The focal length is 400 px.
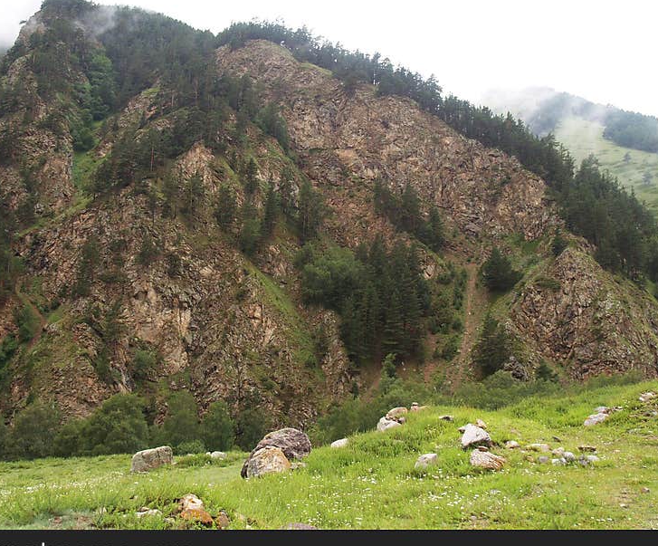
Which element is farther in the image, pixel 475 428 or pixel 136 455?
pixel 136 455

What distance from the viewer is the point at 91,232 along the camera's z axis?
64176 mm

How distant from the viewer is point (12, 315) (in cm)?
5351

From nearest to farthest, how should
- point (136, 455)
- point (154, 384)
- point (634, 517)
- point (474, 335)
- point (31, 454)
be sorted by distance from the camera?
1. point (634, 517)
2. point (136, 455)
3. point (31, 454)
4. point (154, 384)
5. point (474, 335)

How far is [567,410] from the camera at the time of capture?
1998 cm

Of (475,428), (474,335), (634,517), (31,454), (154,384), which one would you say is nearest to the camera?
(634,517)

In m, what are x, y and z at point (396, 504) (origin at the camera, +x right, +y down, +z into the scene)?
(1.57, 5.47, 9.73)

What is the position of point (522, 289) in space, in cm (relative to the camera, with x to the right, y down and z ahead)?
(3399, 281, 7339)

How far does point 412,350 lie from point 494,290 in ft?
75.7

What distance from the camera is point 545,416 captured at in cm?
1960

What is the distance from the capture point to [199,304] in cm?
6145

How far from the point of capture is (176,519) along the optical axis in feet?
23.1

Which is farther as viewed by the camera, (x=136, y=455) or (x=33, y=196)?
(x=33, y=196)

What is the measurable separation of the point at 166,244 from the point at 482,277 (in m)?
59.2

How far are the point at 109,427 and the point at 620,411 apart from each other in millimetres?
35579

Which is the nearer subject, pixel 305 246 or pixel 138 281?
pixel 138 281

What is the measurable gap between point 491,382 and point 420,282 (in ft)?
112

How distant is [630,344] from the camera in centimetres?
6363

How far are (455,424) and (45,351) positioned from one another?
5192cm

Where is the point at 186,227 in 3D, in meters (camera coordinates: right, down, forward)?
(-24.54, -7.79, 67.05)

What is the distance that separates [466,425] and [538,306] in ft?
205

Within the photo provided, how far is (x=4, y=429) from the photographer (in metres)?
32.8

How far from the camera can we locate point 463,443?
13.8 metres
